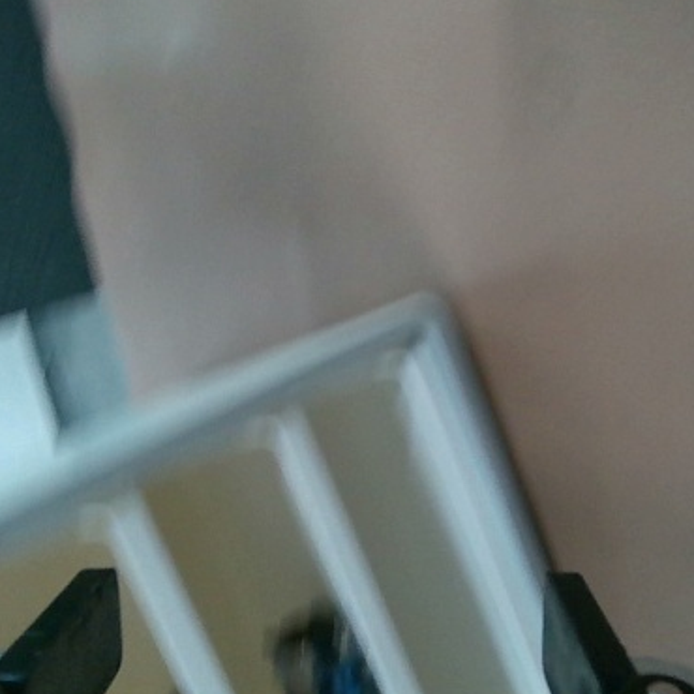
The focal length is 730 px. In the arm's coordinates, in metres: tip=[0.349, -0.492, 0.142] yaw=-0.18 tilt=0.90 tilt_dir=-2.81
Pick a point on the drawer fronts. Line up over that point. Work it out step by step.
Drawer fronts: pixel (334, 499)
Spot straight below the gripper: (658, 383)
Error right in the picture: about -0.084 m
Error up in the picture: about -0.057 m
Picture right, in the arm's axes = (cos(yaw), sin(yaw)) = (cos(-0.18), sin(-0.18)) = (0.984, -0.179)
Picture up, in the arm's axes = (-sin(yaw), cos(yaw)) = (0.179, 0.984)
Move = error right * picture right + error up * picture up = -0.084 * (0.984, -0.179) + (-0.057) * (0.179, 0.984) = (-0.093, -0.041) m
Target = tip + move = (0.349, -0.492) + (-0.093, -0.041) = (0.256, -0.533) m
Distance to move = sqrt((-0.093)^2 + (-0.041)^2) = 0.102 m
Lined up before the move (within 0.02 m)? 0.102 >= 0.02, so no
